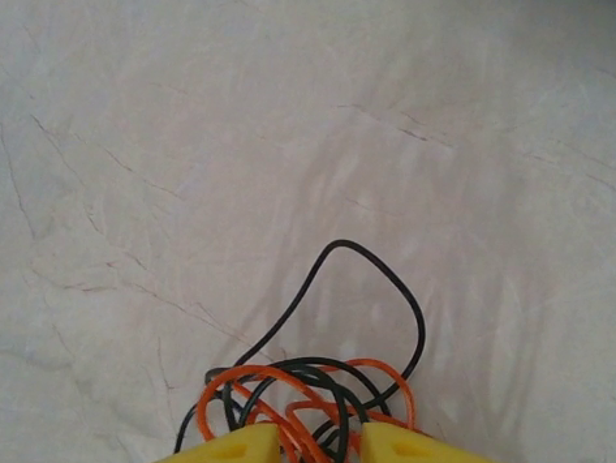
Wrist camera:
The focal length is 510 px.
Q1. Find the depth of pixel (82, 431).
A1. Roughly 158 millimeters.

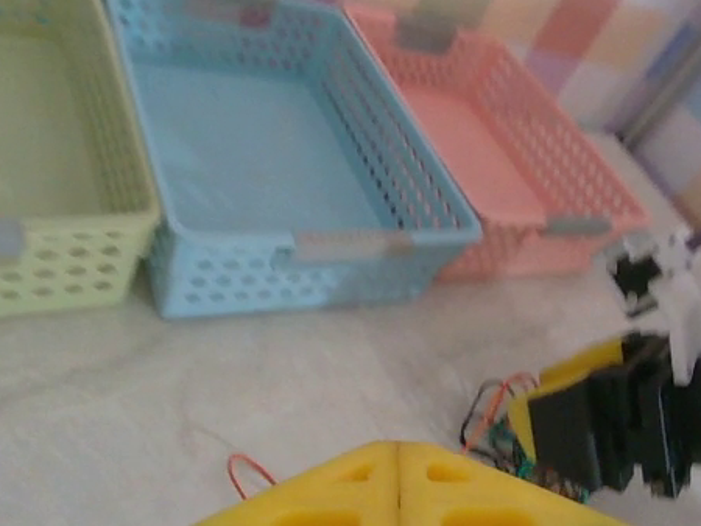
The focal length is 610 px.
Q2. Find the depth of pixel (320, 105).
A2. Roughly 582 millimeters.

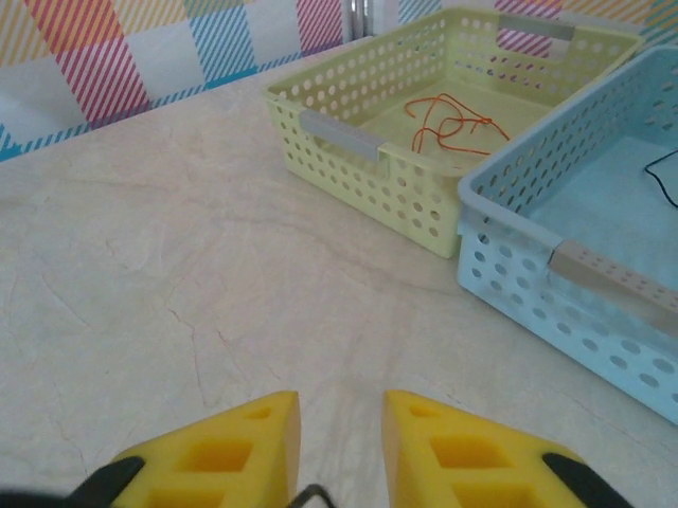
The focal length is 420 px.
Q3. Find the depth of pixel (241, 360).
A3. Roughly 261 millimeters.

